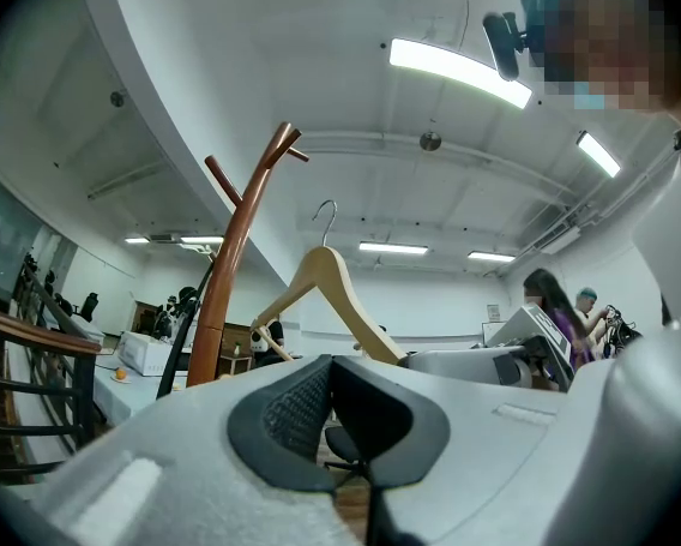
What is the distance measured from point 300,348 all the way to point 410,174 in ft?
12.460

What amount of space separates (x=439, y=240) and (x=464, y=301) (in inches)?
73.69

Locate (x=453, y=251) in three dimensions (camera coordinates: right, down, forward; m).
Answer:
(2.455, -0.456, 3.582)

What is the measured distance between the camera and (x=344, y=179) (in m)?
2.450

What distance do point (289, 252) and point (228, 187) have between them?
2933 millimetres

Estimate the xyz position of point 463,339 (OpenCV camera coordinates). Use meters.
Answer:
(2.876, 1.541, 3.691)

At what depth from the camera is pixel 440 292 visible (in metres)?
4.033

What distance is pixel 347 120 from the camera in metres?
1.713

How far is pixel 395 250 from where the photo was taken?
292.4 centimetres

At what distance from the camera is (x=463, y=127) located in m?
1.571

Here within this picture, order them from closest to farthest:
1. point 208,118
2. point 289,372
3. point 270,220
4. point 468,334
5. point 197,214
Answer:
point 289,372 → point 208,118 → point 270,220 → point 197,214 → point 468,334

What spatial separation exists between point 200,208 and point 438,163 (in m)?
4.041

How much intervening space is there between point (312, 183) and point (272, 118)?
106.1cm

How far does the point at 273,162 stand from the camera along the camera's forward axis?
288 millimetres

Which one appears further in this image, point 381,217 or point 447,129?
point 381,217

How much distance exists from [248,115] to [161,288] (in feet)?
16.674

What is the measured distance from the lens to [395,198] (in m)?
2.718

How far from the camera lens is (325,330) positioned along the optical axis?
3.781 meters

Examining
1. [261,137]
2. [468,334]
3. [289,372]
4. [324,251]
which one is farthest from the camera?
[468,334]

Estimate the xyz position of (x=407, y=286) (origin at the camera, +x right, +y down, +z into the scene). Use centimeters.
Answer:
(153.7, 30.7, 406.6)

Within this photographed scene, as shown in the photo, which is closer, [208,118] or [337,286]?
[337,286]

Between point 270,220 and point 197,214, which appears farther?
point 197,214

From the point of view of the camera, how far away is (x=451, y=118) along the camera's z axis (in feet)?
4.944
